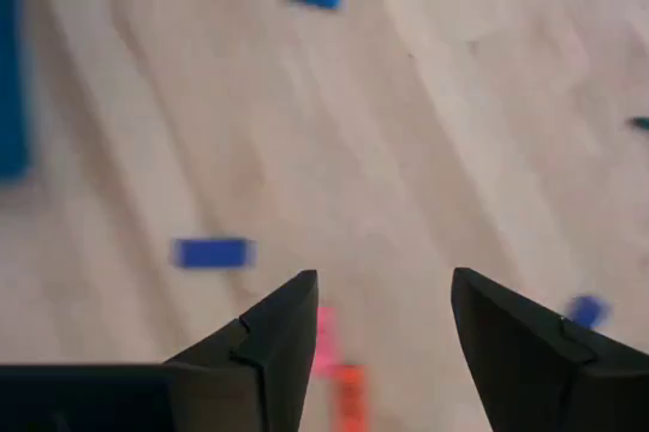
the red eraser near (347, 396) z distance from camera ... 27.0 cm
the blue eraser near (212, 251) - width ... 2.1 cm
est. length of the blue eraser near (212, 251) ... 5.8 cm
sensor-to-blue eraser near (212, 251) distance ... 27.7 cm
